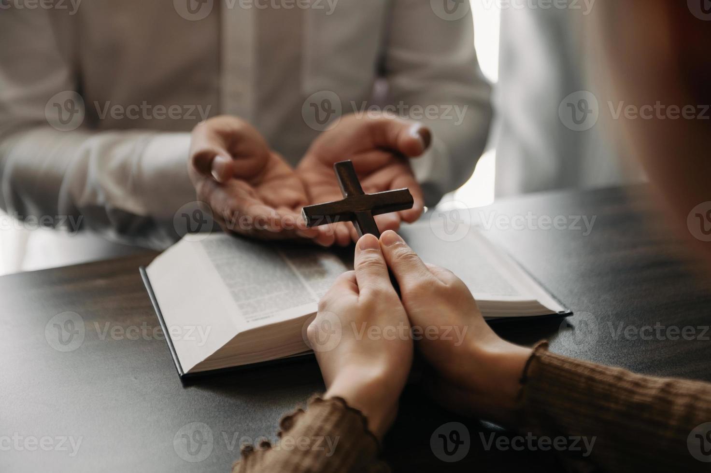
the open book real-world length - 10.6 inches
camera depth of the open book - 27.0 inches
